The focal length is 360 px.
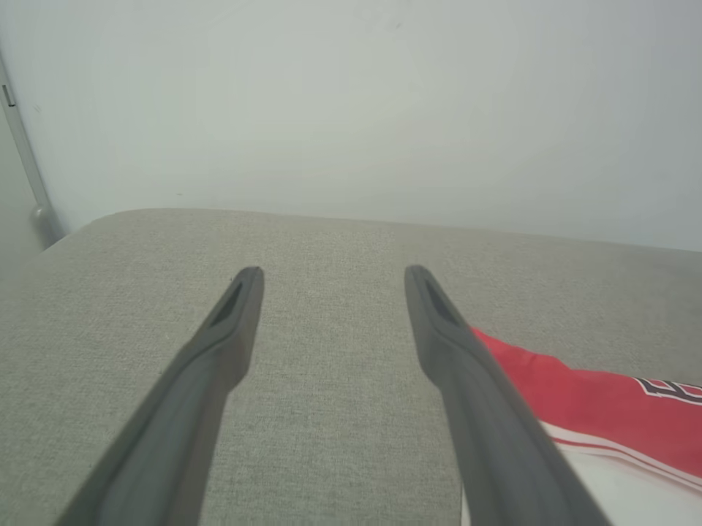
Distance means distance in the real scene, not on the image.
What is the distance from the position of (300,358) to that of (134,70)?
23.50 inches

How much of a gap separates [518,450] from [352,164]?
631mm

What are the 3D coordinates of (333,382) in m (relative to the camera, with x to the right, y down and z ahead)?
(-0.012, 0.082, 0.249)

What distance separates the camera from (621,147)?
24.77 inches

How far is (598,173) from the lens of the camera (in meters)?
0.656

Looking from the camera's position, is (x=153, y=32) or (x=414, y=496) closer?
(x=414, y=496)

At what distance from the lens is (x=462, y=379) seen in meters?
0.071

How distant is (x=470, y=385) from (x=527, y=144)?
0.674 meters

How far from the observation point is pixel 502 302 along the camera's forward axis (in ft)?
1.120

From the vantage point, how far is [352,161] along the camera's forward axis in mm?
648

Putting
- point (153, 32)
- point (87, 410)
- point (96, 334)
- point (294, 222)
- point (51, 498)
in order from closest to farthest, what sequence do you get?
point (51, 498)
point (87, 410)
point (96, 334)
point (294, 222)
point (153, 32)

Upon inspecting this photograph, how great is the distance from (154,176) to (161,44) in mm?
235

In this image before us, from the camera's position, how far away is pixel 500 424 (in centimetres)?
6.2

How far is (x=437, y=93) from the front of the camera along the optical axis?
0.586 metres

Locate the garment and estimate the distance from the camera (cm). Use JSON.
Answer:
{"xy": [657, 424], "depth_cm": 22.9}

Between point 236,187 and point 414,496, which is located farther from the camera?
point 236,187

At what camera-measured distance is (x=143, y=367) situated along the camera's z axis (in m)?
0.247

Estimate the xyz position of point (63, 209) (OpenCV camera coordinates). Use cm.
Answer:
(-59.9, -11.2, 72.1)
